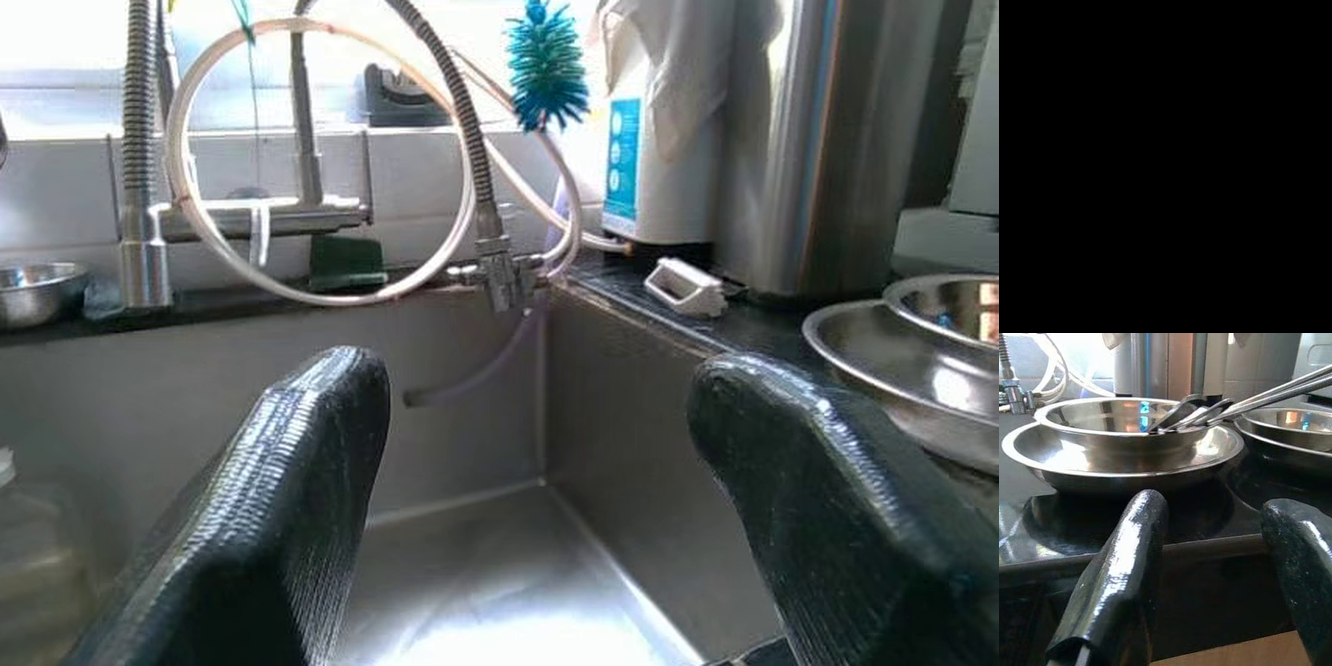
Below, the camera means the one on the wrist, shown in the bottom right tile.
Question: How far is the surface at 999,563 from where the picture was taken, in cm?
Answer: About 14.6 centimetres.

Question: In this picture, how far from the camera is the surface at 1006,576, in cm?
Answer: About 14.6 centimetres.

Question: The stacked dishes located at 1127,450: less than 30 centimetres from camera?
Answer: Yep.

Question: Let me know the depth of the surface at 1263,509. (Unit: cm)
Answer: About 9.3 centimetres.

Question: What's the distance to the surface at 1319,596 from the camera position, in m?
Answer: About 0.063 metres.

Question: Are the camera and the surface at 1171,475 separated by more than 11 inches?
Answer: Nope.

